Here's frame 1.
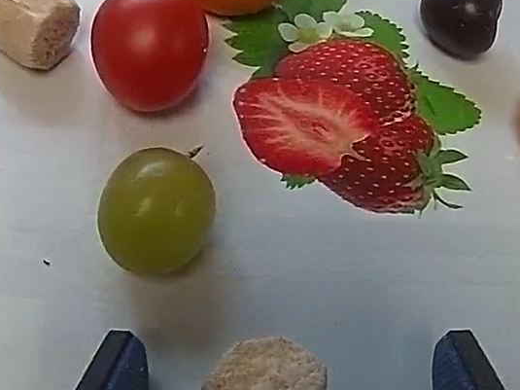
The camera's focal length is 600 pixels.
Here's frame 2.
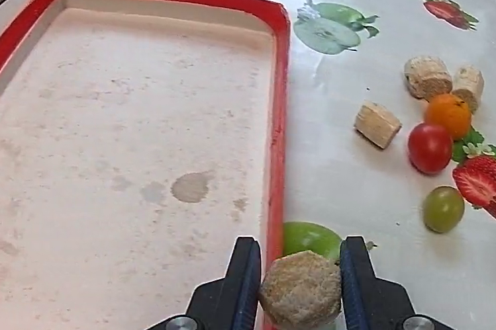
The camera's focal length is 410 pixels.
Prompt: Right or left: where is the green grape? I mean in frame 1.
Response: left

